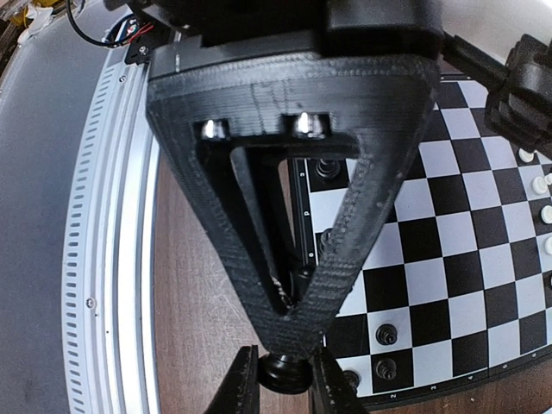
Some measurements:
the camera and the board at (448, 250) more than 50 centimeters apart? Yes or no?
No
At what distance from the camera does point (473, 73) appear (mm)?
Roughly 62 millimeters from the viewpoint.
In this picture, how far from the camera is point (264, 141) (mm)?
64 millimeters or so.
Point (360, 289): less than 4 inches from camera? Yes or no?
No
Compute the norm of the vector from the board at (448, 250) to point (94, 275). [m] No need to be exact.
0.32 meters
